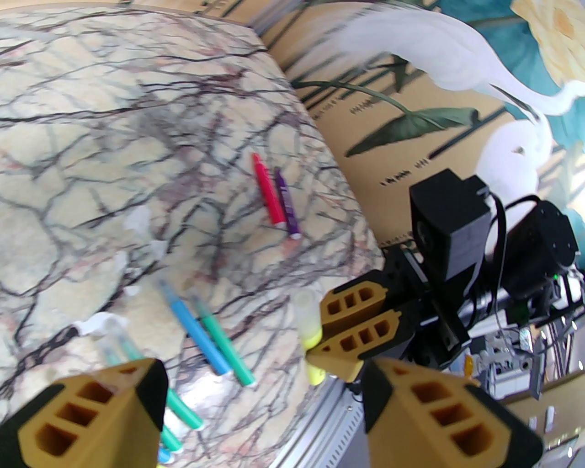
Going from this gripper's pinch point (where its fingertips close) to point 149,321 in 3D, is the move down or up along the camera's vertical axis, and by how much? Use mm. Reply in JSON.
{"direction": "down", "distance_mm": 47}

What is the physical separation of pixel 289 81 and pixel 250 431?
0.761 metres

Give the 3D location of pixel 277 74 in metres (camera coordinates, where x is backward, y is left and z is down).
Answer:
(-0.656, -0.028, -0.352)

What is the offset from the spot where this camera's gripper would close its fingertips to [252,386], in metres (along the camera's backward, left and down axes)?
(-0.226, 0.011, 0.142)

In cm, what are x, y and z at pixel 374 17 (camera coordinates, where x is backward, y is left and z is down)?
(-55.7, -26.0, -49.2)

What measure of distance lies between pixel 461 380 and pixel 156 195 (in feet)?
1.058

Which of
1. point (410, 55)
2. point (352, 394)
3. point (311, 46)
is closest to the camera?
point (352, 394)

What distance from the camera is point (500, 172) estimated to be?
21.02 inches

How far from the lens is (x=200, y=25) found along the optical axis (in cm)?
50.9

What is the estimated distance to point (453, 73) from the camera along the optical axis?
1.699 feet

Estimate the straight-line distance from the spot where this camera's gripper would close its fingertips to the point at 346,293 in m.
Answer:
0.125

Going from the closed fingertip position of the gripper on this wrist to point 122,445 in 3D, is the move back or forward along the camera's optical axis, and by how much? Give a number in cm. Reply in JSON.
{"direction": "back", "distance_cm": 4.0}

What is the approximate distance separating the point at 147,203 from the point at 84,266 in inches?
4.01

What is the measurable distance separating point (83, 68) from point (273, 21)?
1.897 feet

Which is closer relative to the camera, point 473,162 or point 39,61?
point 39,61

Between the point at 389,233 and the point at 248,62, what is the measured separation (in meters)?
0.537

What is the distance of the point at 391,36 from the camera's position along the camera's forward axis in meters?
0.559

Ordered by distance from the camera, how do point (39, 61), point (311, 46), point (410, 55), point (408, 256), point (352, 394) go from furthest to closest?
1. point (311, 46)
2. point (410, 55)
3. point (352, 394)
4. point (39, 61)
5. point (408, 256)

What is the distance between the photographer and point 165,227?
1.039 feet

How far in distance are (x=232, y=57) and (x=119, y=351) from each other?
0.548 meters

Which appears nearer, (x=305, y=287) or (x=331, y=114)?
(x=305, y=287)

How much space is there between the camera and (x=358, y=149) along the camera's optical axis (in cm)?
70.9

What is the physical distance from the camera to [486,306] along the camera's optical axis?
0.600ft

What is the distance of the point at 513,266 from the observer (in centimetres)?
16.1

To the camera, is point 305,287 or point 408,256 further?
point 305,287

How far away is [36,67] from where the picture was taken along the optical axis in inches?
9.40

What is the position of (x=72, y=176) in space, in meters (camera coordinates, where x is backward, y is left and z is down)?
(-0.253, 0.191, -0.048)
